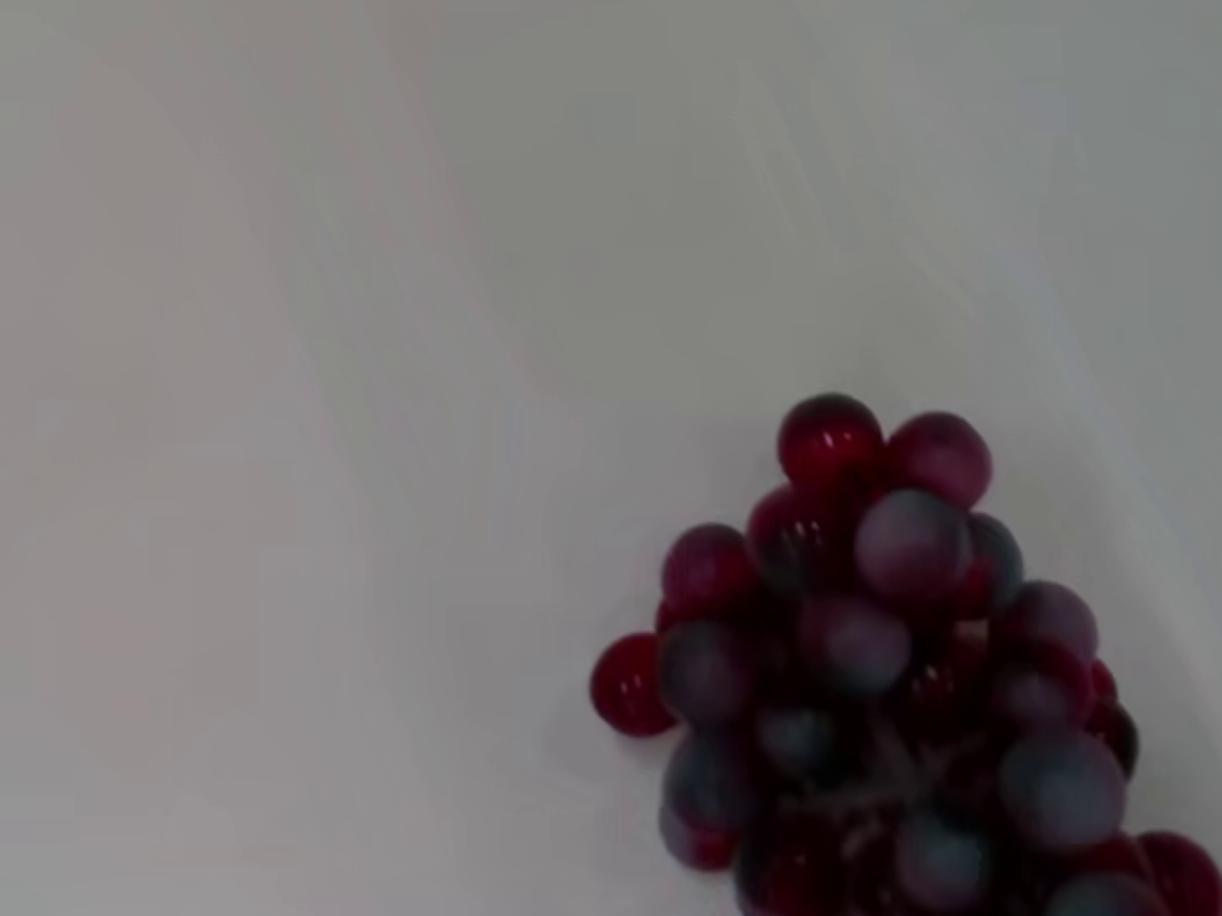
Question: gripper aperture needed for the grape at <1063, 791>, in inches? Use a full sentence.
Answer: To fit around the grape at <1063, 791>, the fingers should spread 0.8 inches.

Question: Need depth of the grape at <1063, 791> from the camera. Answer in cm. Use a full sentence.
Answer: The grape at <1063, 791> sits 22.8 centimetres from the camera.

